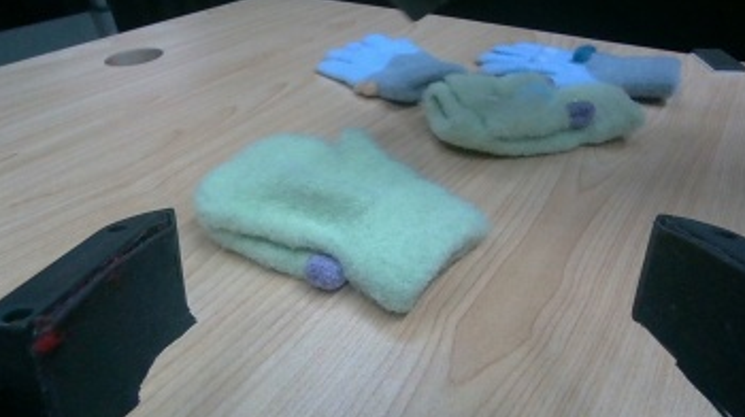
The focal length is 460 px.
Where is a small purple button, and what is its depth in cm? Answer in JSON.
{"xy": [326, 271], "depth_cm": 17.0}
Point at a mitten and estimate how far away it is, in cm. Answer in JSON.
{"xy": [341, 218], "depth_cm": 18.5}
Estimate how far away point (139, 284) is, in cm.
7.7
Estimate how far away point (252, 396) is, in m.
0.142
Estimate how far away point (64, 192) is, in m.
0.238
